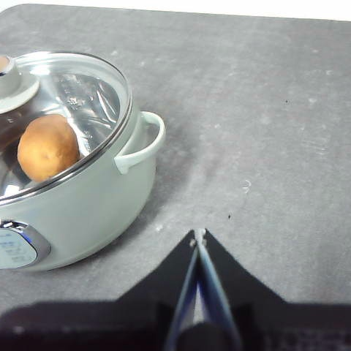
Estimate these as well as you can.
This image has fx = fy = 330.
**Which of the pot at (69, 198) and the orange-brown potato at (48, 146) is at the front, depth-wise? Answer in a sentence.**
Between the pot at (69, 198) and the orange-brown potato at (48, 146), the one that comes first in depth is the pot.

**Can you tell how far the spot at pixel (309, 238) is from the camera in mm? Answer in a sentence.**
The distance between the lens and the spot at pixel (309, 238) is 360mm.

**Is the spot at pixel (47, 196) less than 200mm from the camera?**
No.

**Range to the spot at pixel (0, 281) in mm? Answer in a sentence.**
In this image, the depth of the spot at pixel (0, 281) is roughly 388mm.

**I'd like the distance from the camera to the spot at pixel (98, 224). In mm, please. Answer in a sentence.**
Relative to the camera, the spot at pixel (98, 224) sits at a depth of 341mm.

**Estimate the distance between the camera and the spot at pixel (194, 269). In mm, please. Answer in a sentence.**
The spot at pixel (194, 269) appears at a camera distance of 108mm.

